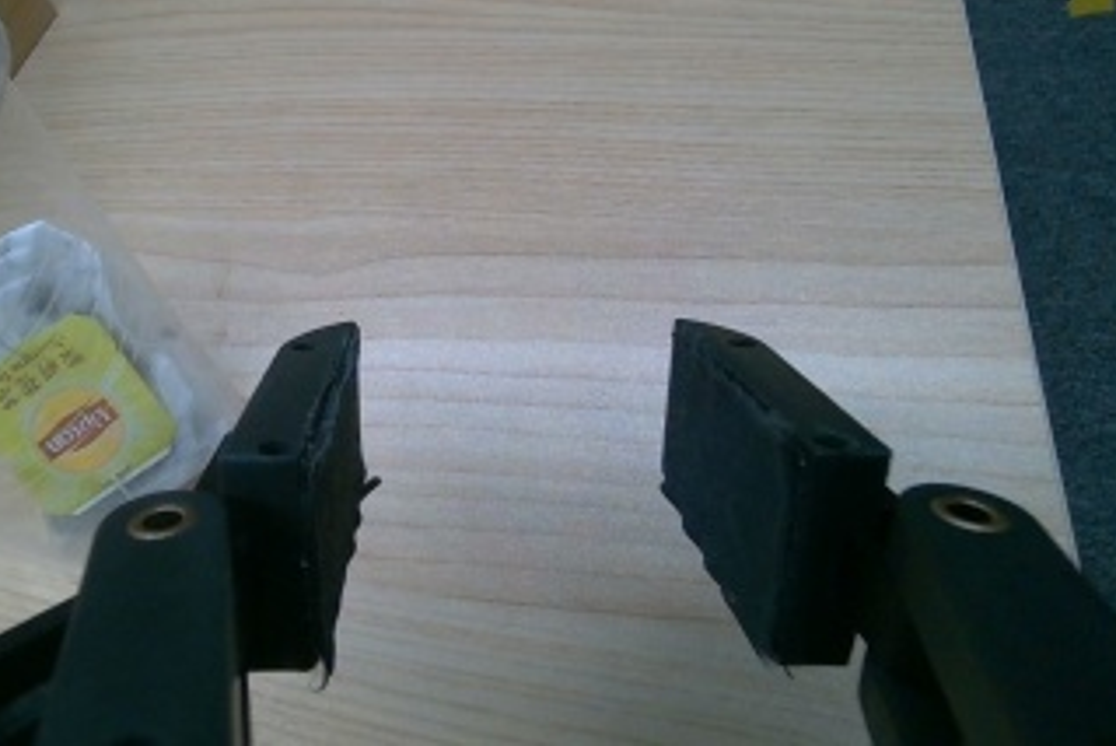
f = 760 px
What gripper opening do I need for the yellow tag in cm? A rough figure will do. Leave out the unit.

3

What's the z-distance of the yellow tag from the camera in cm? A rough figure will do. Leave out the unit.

14

